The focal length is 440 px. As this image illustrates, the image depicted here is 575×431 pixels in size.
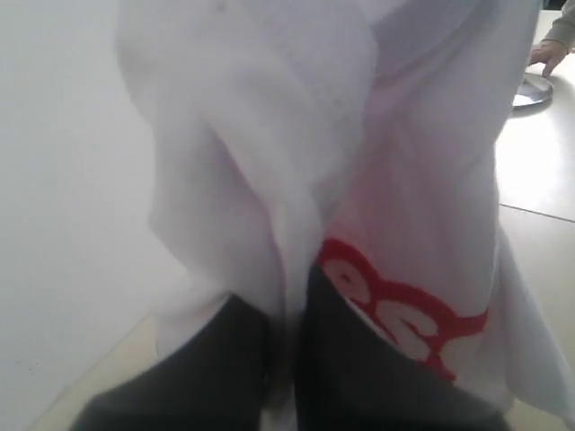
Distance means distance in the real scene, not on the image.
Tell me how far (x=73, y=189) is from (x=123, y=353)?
0.220 meters

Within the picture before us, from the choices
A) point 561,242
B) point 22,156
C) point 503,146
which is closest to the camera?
point 22,156

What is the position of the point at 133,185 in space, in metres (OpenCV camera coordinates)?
(-0.172, -0.011, 0.503)

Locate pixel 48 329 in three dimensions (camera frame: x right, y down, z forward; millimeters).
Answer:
(-242, 137, 456)

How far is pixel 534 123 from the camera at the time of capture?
0.872 m

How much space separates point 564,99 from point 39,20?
0.967m

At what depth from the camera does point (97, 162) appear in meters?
0.462

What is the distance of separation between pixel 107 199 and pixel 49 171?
6.9 centimetres

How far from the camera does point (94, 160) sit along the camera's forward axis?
460 millimetres

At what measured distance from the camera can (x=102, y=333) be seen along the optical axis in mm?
512

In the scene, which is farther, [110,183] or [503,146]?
[503,146]

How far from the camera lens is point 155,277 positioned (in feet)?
1.834

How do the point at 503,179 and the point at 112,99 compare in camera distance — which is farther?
the point at 503,179

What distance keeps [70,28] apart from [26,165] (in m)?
0.134

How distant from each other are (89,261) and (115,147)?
0.411 feet

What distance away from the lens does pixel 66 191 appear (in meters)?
0.443

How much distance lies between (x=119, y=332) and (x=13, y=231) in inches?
7.28

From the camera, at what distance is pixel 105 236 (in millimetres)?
488

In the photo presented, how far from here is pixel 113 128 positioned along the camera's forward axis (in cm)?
47.0

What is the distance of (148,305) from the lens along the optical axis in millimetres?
560

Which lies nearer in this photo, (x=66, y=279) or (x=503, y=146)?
(x=66, y=279)

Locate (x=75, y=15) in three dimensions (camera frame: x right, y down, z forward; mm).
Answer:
(-196, -168, 418)

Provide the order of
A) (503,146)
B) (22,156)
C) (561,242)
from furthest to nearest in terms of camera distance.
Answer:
(503,146)
(561,242)
(22,156)
